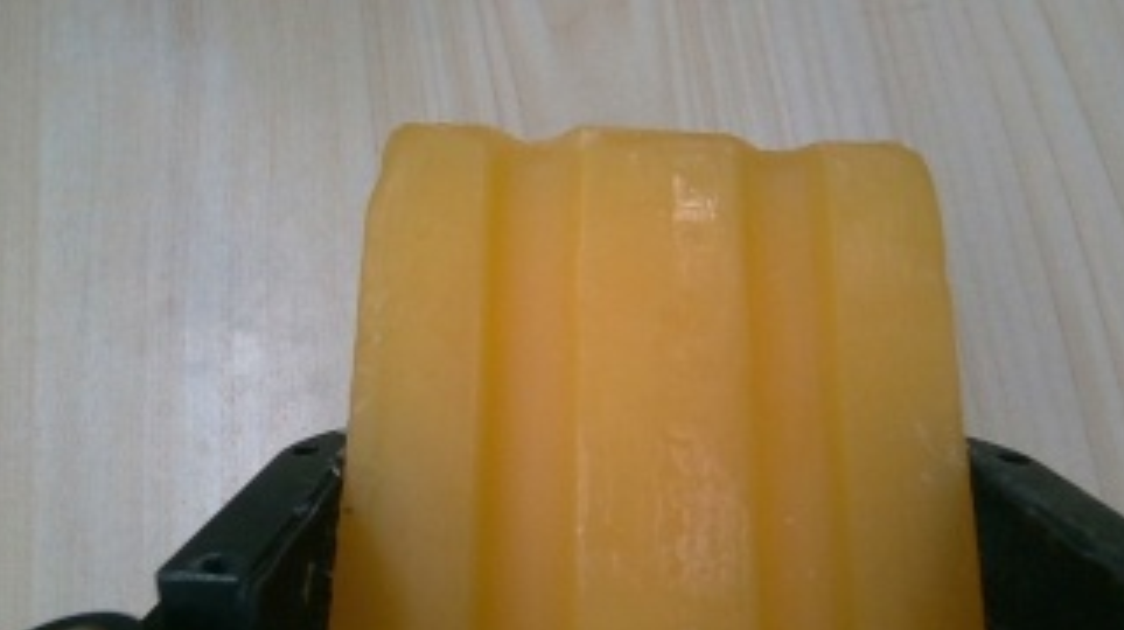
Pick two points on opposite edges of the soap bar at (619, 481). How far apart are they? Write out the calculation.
Actual size ≈ 6.5 cm
Edge pixels: (348, 481), (964, 481)
Size in pixels = 964 - 348 = 616 px
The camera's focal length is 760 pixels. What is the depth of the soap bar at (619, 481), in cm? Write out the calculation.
Depth = focal length · actual size / size in pixels = 760 · 6.5 / 616 = 8.0 cm
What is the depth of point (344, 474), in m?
0.08
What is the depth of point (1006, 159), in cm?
19.2
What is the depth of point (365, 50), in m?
0.20
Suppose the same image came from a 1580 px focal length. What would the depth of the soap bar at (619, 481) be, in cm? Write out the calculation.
Depth = focal length · actual size / size in pixels = 1580 · 6.5 / 616 = 16.7 cm
